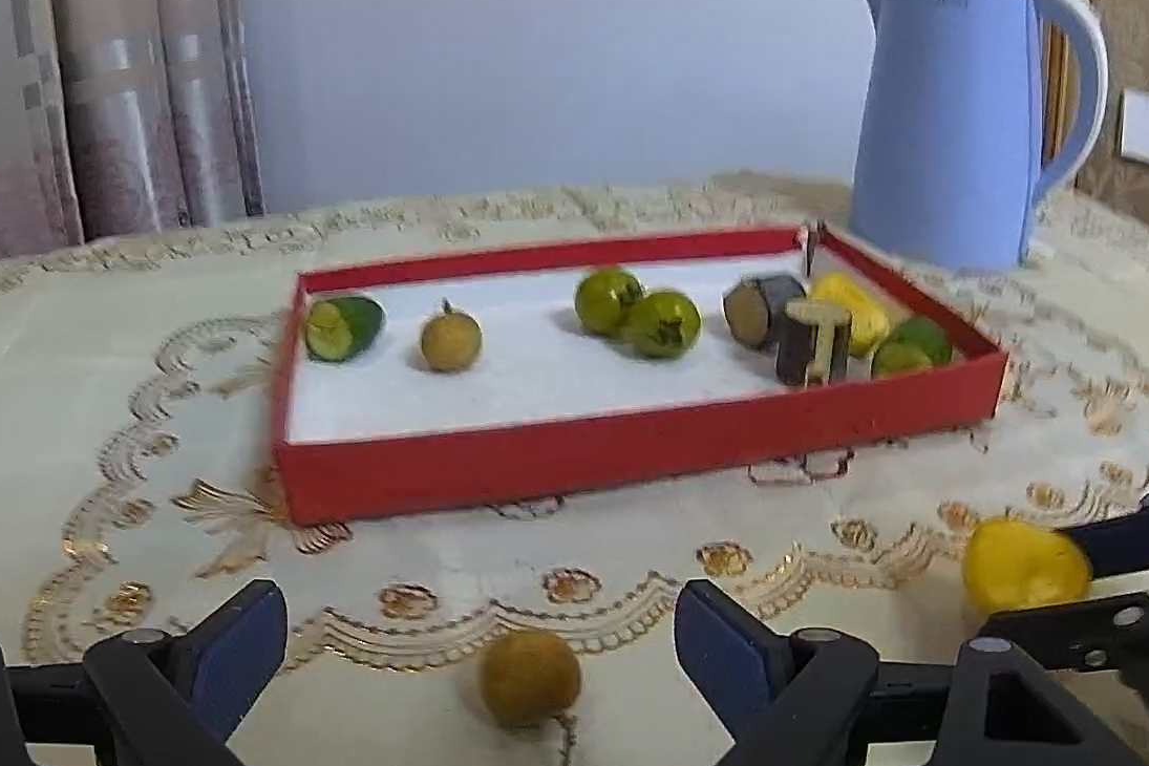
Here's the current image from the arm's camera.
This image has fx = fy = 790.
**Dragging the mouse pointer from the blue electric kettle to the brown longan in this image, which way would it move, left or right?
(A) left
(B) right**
A

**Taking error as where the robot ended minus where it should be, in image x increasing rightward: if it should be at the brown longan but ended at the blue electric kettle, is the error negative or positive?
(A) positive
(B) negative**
A

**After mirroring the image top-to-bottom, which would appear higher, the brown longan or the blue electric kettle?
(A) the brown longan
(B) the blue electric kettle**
A

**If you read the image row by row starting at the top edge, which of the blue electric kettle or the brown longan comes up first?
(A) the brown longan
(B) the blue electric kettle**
B

